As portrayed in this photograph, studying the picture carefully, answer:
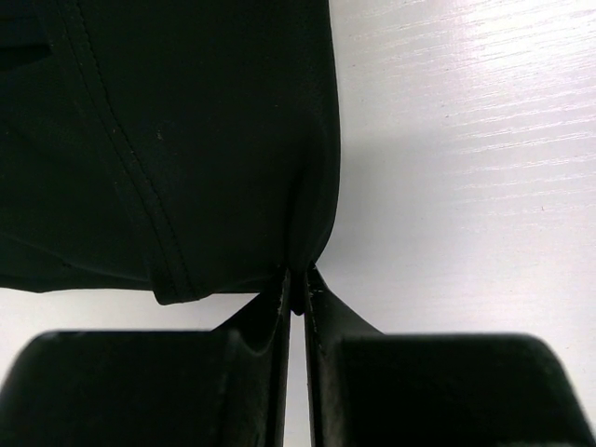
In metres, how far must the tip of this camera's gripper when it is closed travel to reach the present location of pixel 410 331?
0.06

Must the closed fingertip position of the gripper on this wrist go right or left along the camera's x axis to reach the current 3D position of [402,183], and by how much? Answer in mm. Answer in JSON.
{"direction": "right", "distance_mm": 38}

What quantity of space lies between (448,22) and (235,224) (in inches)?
3.93

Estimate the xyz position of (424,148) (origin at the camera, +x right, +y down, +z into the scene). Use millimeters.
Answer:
(41, -24, 122)

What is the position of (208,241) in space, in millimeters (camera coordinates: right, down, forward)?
(-39, 9, 153)

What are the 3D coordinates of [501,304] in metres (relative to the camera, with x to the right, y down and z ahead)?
(0.077, 0.033, 0.138)

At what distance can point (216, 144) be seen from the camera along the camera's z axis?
5.29 inches

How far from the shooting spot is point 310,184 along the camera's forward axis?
13.1 cm

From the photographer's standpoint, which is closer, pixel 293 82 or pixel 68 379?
pixel 68 379

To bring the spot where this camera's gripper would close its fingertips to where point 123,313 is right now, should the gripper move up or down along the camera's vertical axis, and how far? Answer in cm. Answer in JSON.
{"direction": "down", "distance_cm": 3.4}

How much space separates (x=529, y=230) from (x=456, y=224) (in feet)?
0.08

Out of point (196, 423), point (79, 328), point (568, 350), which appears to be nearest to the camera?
point (196, 423)

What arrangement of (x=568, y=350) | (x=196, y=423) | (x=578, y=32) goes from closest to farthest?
(x=196, y=423) < (x=578, y=32) < (x=568, y=350)

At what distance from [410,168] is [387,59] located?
3.6 centimetres

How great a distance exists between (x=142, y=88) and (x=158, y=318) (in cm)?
11.6

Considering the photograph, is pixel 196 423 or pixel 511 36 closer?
pixel 196 423

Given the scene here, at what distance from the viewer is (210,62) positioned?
0.12 metres

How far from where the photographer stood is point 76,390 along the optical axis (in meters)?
0.03

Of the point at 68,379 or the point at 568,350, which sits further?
the point at 568,350

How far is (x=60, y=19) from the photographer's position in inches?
4.84

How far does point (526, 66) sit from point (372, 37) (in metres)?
0.05

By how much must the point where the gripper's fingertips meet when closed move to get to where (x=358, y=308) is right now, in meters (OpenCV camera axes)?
(0.026, 0.020, 0.005)

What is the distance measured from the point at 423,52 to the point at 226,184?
81mm

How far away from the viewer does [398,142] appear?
0.403ft

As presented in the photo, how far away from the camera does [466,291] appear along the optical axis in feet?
0.46

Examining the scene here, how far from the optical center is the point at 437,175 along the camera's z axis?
0.408ft

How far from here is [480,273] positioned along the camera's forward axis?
0.14 m
